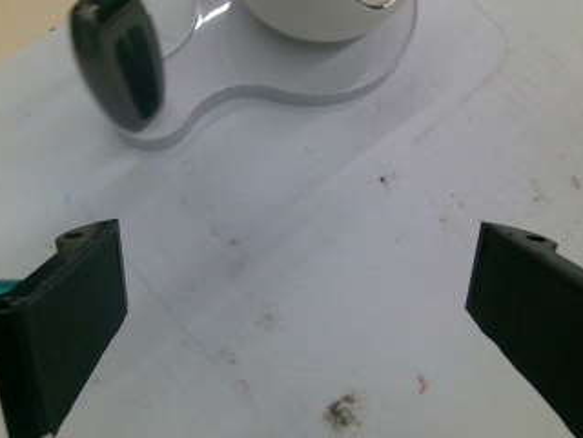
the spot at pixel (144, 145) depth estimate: 26.3 cm
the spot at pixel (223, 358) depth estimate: 24.7 cm
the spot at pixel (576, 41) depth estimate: 33.9 cm
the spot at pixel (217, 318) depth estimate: 25.2 cm
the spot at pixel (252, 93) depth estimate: 28.4 cm
